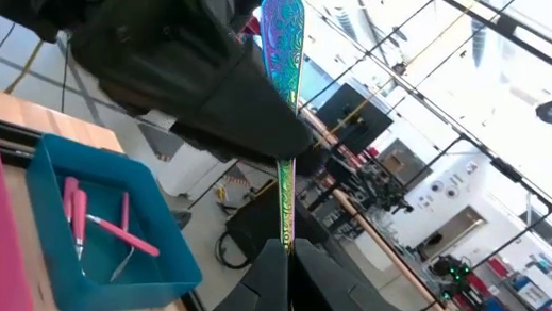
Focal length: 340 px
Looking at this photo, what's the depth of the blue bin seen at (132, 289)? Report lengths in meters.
Its depth is about 0.399 m.

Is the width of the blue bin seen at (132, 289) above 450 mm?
nope

